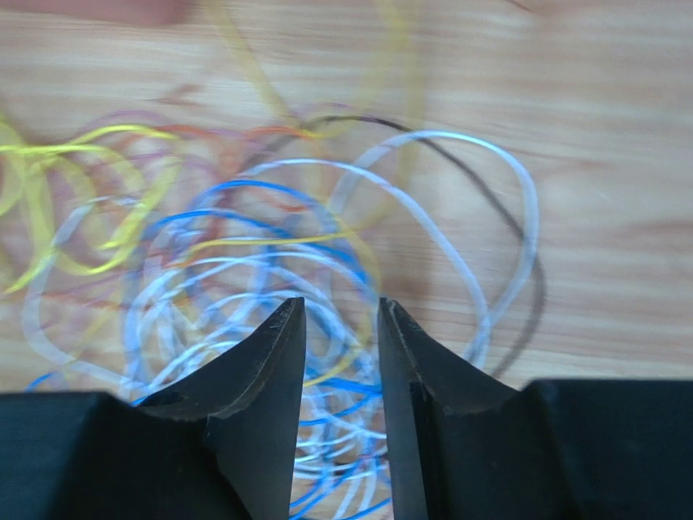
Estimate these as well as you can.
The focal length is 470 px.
The Euclidean distance from the surface at (221, 66) to the surface at (107, 311) measures 13.7 centimetres.
The range from the camera to the surface at (384, 81) is 20.5 centimetres.
The direct distance between the surface at (165, 94) and the surface at (147, 236) works out to 7.0 centimetres.
Between the surface at (107, 311) and the surface at (588, 332), the more distant from the lens is the surface at (107, 311).
The surface at (221, 66) appears at a camera distance of 21.6 centimetres.
